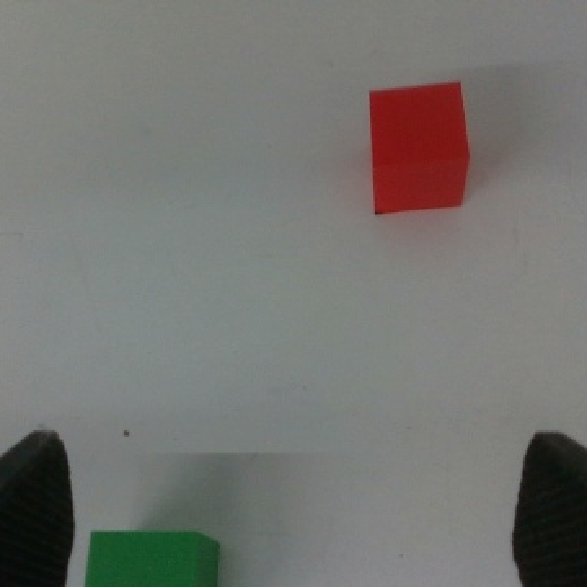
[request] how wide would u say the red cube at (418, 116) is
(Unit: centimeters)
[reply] 5.0 cm
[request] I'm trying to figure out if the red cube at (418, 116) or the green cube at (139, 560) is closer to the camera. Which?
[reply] the green cube
